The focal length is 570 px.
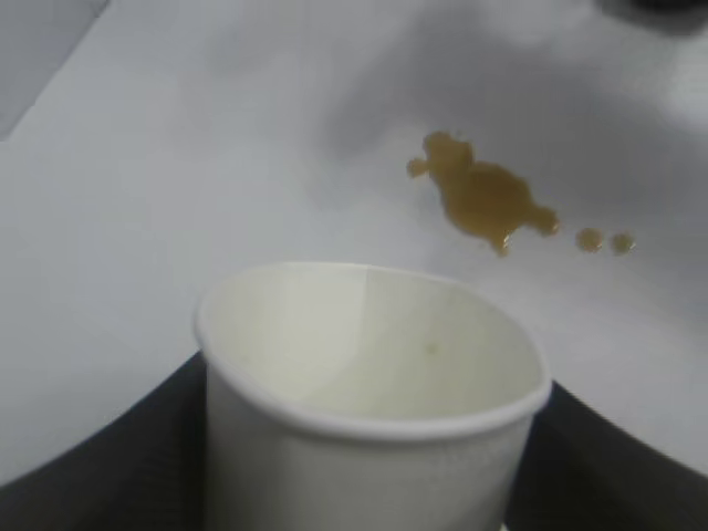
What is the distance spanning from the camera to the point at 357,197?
0.841ft

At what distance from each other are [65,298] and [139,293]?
0.115 feet

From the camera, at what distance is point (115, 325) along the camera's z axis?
0.253 m

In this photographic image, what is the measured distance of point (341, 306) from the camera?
14.7 cm

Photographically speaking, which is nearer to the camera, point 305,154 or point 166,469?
point 166,469

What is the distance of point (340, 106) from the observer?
0.884 ft

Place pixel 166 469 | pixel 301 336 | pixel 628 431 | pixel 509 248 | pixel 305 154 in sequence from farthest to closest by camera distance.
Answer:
pixel 305 154 → pixel 509 248 → pixel 628 431 → pixel 301 336 → pixel 166 469

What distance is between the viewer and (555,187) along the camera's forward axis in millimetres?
246

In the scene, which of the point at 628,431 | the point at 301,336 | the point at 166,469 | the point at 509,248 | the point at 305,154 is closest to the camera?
the point at 166,469

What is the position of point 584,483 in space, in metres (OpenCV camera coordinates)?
(0.029, 0.030, 0.074)

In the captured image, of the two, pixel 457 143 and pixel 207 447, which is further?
pixel 457 143

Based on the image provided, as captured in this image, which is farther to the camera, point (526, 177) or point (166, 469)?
point (526, 177)

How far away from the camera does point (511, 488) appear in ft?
0.328

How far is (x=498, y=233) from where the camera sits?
24.4 cm

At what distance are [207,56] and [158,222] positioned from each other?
3.47 inches

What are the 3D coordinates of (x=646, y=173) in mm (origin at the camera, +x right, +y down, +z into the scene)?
(120, -33, 242)

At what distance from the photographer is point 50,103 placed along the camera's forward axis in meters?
0.291

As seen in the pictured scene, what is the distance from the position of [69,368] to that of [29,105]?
0.138 m

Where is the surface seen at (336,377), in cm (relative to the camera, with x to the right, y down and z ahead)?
(-0.6, 3.3, 14.7)

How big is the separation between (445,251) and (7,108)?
22.5 cm

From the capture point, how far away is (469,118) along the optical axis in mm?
259

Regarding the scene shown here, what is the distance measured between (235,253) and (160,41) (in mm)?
122

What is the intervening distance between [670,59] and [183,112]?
0.225 meters
